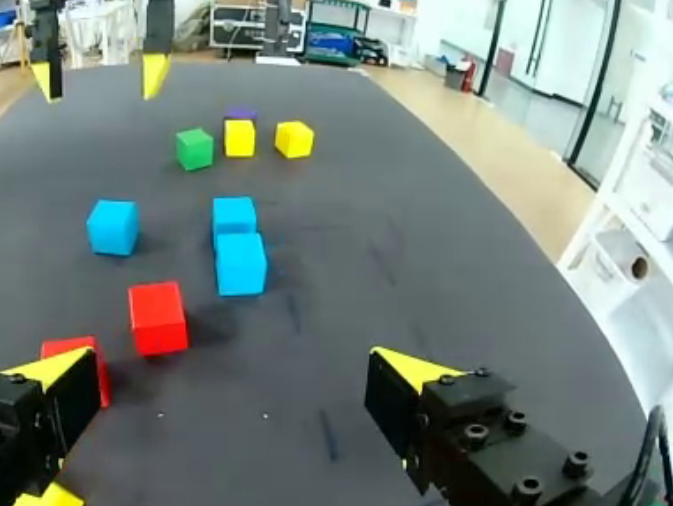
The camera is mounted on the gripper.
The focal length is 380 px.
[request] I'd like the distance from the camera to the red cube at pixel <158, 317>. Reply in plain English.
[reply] The camera is 18.3 centimetres from the red cube at pixel <158, 317>.
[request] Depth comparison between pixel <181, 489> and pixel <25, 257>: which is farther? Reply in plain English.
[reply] Pixel <25, 257> is the more distant one.
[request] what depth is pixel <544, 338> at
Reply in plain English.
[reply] Depth: 27.8 centimetres.
